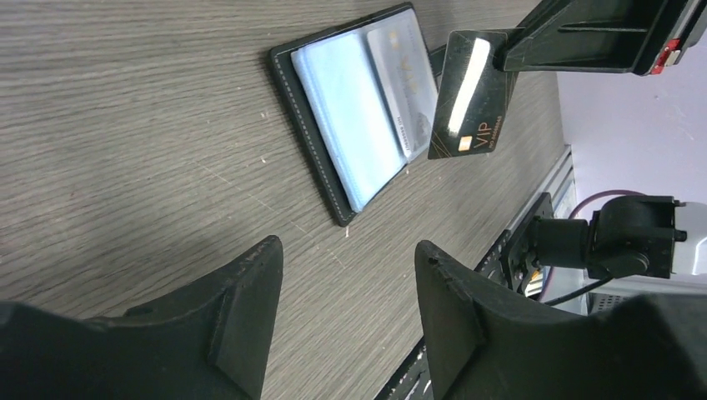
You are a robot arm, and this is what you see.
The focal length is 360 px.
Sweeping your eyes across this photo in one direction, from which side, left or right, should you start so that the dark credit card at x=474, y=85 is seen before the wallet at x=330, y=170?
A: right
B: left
A
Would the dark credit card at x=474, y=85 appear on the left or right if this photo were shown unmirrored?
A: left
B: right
B
